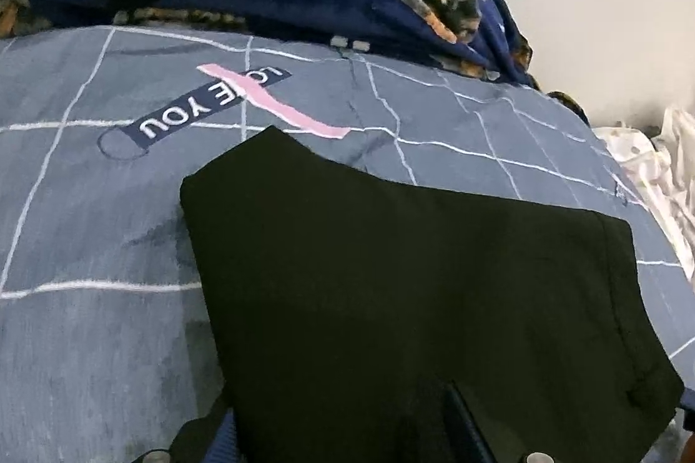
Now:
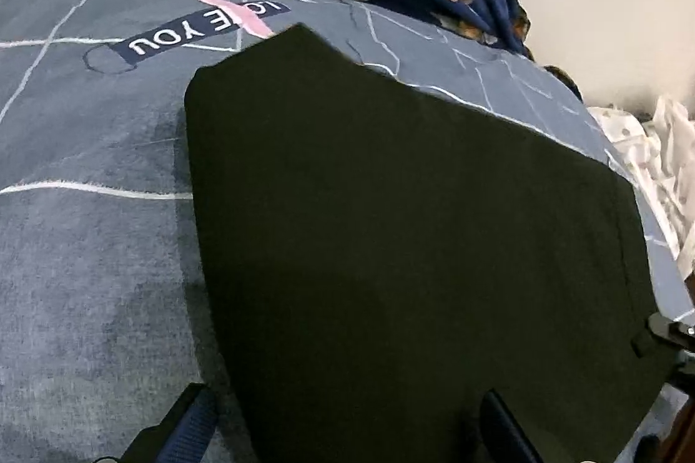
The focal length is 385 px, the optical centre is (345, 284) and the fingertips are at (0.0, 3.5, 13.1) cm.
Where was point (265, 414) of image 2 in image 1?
out of view
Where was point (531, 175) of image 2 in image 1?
[516, 237]
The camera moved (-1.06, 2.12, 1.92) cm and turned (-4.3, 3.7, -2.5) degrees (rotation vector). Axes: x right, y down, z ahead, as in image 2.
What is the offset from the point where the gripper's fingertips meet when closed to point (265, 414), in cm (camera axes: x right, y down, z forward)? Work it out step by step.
Same point in image 1: out of view, so can't triangulate
Estimated depth ≈ 11.2 cm
Right of the camera ≈ -2.5 cm
Down from the camera ≈ 4.0 cm
Offset = (right, down, depth) − fingertips = (-2.5, 4.0, 11.2) − (0.0, 3.5, 13.1) = (-2.5, 0.5, -1.9) cm
Between the fingers? maybe
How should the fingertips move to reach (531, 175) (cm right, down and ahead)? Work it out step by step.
Same point in image 1: (516, 237)
Lens distortion: too large to triangulate
Estimated depth ≈ 21.2 cm
Right of the camera ≈ 11.5 cm
Down from the camera ≈ -6.8 cm
Offset = (right, down, depth) − fingertips = (11.5, -6.8, 21.2) − (0.0, 3.5, 13.1) = (11.5, -10.3, 8.1) cm
Between the fingers? no
